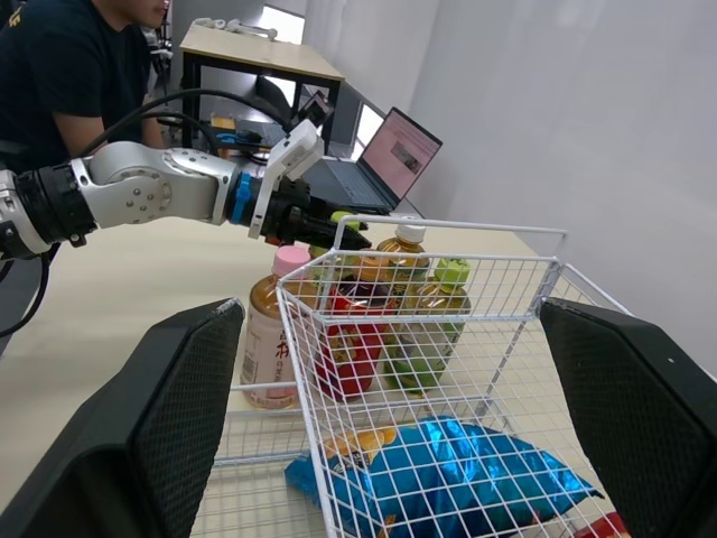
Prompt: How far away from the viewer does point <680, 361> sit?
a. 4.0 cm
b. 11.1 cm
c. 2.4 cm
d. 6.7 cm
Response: d. 6.7 cm

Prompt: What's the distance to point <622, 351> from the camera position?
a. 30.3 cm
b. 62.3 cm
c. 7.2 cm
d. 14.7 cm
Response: c. 7.2 cm

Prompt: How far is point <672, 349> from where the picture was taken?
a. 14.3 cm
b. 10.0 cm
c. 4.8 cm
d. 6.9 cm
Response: d. 6.9 cm

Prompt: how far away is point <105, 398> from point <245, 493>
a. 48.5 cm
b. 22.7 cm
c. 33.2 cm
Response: c. 33.2 cm

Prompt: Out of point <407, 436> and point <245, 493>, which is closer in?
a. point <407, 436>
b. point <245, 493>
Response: a. point <407, 436>

